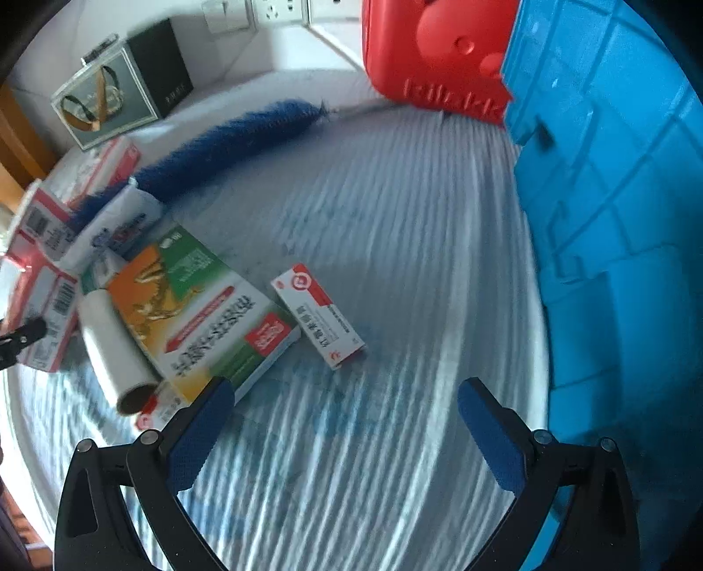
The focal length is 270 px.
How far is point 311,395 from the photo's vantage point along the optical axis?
0.541 ft

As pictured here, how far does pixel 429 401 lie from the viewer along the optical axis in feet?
0.530

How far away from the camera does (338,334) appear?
16.6 centimetres

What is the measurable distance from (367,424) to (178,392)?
0.396 feet

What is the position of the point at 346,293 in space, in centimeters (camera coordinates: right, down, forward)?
(-0.3, 0.0, 19.1)

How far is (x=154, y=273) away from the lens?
162mm

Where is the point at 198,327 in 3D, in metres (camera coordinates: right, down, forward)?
(-0.096, 0.021, 0.151)

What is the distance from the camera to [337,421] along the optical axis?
158 millimetres

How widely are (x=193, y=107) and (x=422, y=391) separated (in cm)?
52.0

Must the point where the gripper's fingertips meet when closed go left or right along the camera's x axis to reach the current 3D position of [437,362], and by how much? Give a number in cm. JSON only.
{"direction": "right", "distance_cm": 5.8}

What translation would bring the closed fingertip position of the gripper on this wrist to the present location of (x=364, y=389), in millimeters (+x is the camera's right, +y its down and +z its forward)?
(8, 25, 36)

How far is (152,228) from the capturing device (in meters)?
0.219

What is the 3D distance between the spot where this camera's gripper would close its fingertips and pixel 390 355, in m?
0.052

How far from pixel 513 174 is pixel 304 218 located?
236 millimetres

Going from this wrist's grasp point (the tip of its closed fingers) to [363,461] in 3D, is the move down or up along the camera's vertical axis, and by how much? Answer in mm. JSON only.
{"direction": "down", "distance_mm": 70}

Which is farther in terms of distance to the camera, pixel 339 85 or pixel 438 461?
pixel 339 85

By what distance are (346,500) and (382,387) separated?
0.082 m

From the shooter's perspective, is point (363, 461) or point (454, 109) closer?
point (363, 461)

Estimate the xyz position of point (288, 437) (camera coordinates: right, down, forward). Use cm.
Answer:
(-4.0, 9.4, 15.5)

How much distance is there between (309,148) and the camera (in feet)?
0.828

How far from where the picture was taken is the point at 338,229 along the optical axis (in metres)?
0.212

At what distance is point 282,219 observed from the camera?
0.712ft

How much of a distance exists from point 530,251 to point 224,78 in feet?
1.865

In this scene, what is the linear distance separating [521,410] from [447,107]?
13.69 inches
